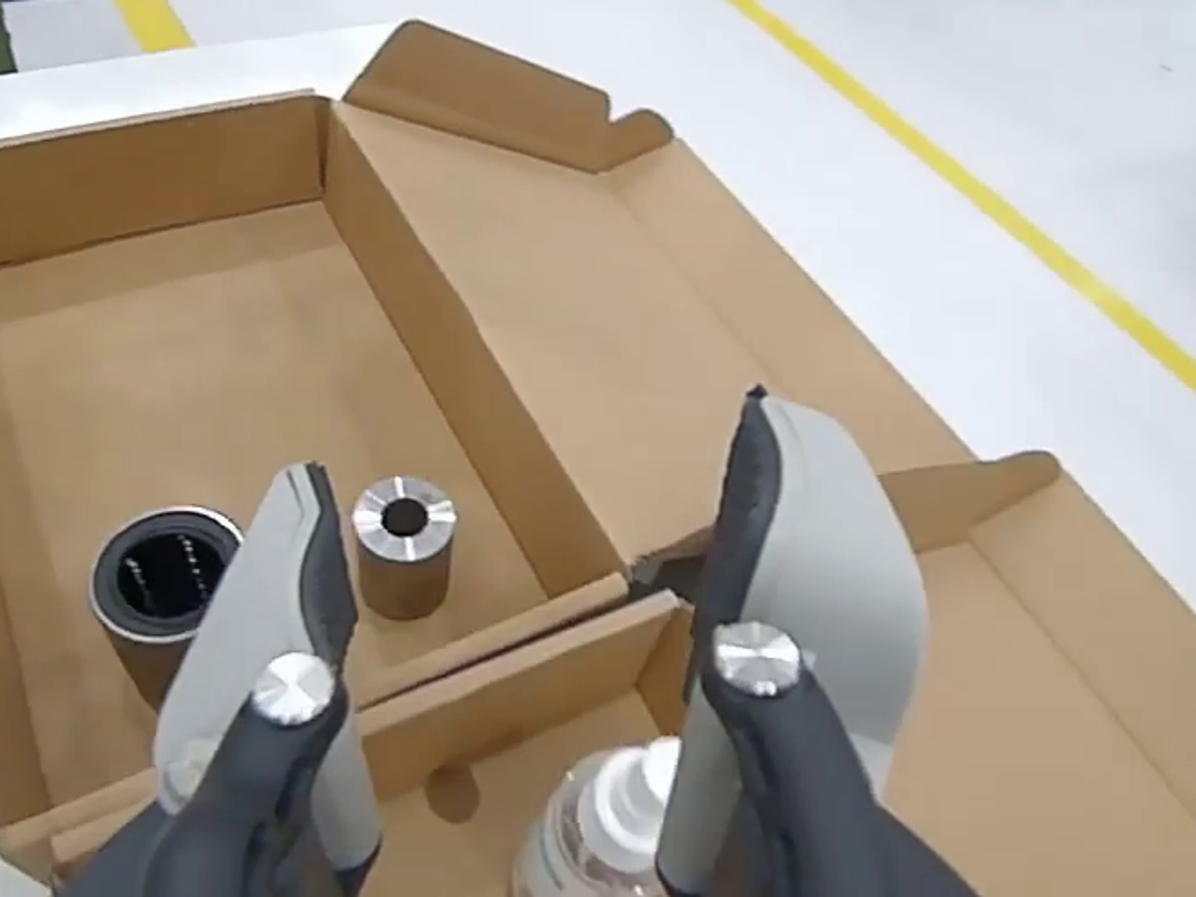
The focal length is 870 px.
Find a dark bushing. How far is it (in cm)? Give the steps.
Position in the image: (160, 566)
Opposite edges: (118, 653), (189, 508)
Size in the image = √((189 − 118)² + (653 − 508)²) = 161 px
Real size ≈ 5.4 cm
Depth = focal length × real size ÷ size in the image = 870 × 5.4 ÷ 161 = 29.2 cm
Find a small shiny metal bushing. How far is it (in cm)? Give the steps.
Position in the image: (401, 520)
Opposite edges: (405, 477), (405, 620)
Size in the image = 620 − 477 = 143 px
Real size ≈ 5.9 cm
Depth = focal length × real size ÷ size in the image = 870 × 5.9 ÷ 143 = 35.9 cm
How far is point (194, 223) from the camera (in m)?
0.478
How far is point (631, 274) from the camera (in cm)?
49.8
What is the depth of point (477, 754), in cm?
33.5
